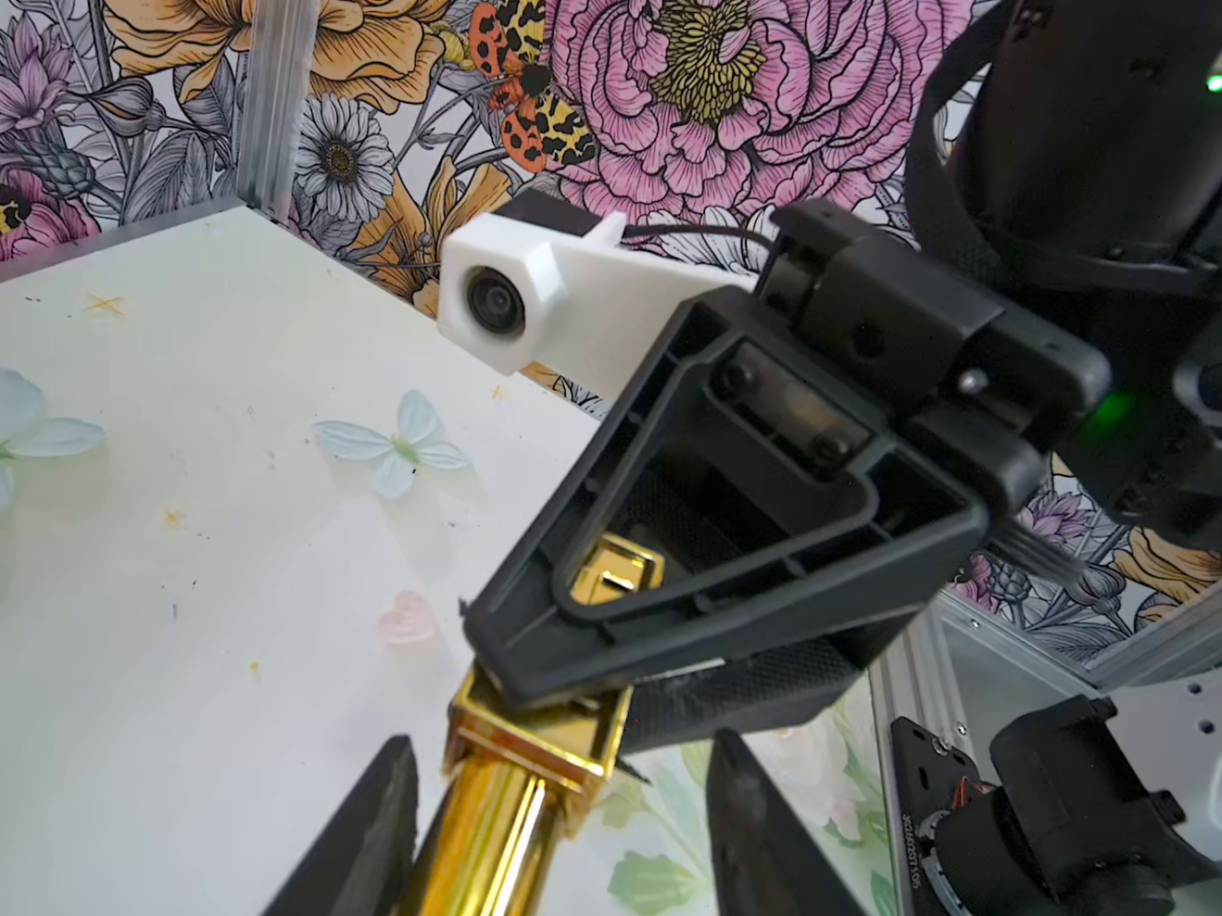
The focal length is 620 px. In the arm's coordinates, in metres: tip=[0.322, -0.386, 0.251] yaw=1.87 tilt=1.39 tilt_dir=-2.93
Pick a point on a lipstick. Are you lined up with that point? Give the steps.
Lipstick: at (484, 854)
Spot straight below the gripper: (569, 770)
Gap right in the picture ≈ -0.014 m
Gap up in the picture ≈ -0.014 m
Picture right, in the arm's axes = (cos(yaw), sin(yaw)) = (cos(1.87), sin(1.87)) = (-0.295, 0.956)
Picture up, in the arm's axes = (-sin(yaw), cos(yaw)) = (-0.956, -0.295)
Move = gap right × picture right + gap up × picture up = -0.014 × (-0.295, 0.956) + (-0.014) × (-0.956, -0.295) = (0.018, -0.009) m
Target = tip + move = (0.322, -0.386) + (0.018, -0.009) = (0.340, -0.395) m
Distance to move = √(0.018² + (-0.009)²) = 0.02012 m
Lined up (within 0.02 m)? 0.02012 ≥ 0.02, so no
